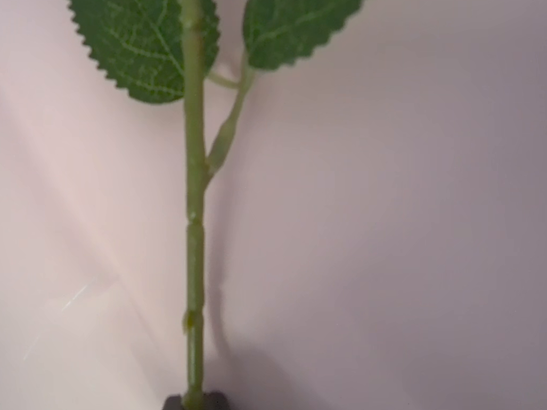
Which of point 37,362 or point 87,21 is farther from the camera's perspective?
point 37,362

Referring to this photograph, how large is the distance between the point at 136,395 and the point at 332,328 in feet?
0.208

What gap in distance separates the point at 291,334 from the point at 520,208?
5.0cm

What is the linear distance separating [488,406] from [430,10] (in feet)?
0.230

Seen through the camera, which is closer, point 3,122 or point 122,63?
point 122,63

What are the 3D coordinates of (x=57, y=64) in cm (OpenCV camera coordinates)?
(-6.9, -4.3, 10.4)

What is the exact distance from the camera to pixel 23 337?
0.116m

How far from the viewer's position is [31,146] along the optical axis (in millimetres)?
110

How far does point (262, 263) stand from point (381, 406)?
0.037 meters

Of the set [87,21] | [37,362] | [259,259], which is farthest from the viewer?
[37,362]

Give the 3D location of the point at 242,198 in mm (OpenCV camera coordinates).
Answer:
(-8, -1, 90)

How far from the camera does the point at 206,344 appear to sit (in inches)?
3.75

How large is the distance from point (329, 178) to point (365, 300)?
0.025 metres

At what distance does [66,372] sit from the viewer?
0.110 metres

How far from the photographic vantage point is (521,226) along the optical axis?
0.074 metres

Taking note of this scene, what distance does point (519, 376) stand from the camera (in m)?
0.076

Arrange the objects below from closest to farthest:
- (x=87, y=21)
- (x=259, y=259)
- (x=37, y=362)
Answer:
(x=87, y=21) < (x=259, y=259) < (x=37, y=362)

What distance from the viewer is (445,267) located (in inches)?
3.07

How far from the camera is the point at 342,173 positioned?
82 mm

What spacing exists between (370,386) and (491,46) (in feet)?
0.216

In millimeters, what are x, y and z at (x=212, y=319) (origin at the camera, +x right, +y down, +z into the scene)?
(-17, 29, 94)

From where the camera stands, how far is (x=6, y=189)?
0.378 feet
